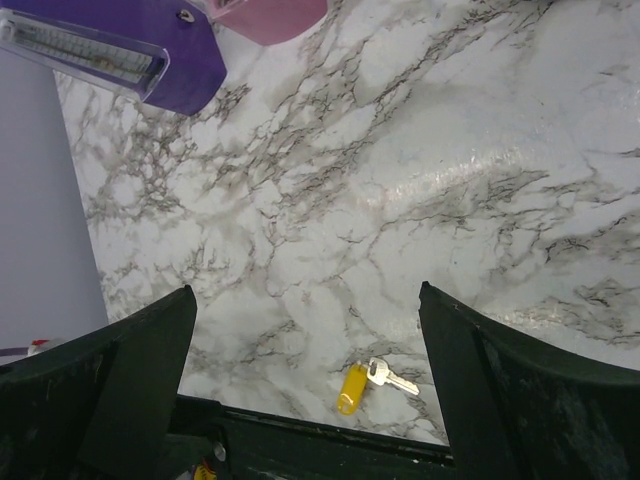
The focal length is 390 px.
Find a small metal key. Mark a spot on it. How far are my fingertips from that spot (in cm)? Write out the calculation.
Where the fingertips would meet: pixel (306, 294), depth ≈ 14.9 cm
Small metal key: pixel (378, 372), depth ≈ 37.1 cm
Forward = object depth − fingertip depth = 37.1 − 14.9 = 22.2 cm
Right of the fingertips ≈ 5.9 cm
Down from the fingertips ≈ 10.4 cm
Distance = √(forward² + right² + down²) = √(22.2² + 5.9² + 10.4²) = 25.2 cm
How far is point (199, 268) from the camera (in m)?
0.54
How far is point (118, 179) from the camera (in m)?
0.67
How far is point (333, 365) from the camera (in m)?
0.41
